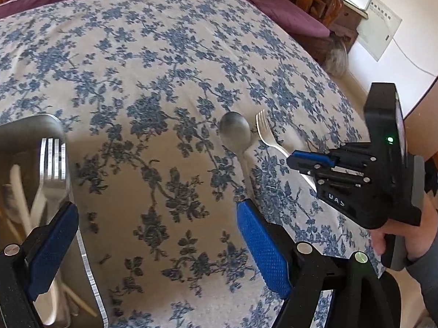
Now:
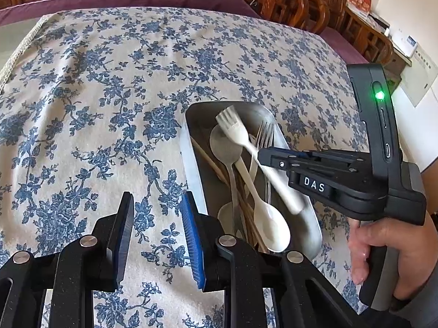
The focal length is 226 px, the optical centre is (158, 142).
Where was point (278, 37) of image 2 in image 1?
[169, 6]
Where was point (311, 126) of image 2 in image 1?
[181, 116]
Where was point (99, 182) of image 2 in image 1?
out of view
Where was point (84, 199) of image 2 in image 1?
out of view
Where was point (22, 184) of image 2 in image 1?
out of view
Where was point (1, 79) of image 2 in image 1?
out of view
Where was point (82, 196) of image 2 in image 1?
out of view
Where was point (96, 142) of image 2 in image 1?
out of view
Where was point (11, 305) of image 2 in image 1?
on the gripper
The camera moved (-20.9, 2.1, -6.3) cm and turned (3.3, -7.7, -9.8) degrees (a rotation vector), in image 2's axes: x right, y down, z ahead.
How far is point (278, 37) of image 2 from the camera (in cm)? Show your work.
Same point in image 1: (169, 6)
Lens distortion: too large to triangulate
Depth: about 54.3 cm
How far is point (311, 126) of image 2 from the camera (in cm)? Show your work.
Same point in image 1: (181, 116)
Lens distortion: too large to triangulate
Depth: about 33.9 cm
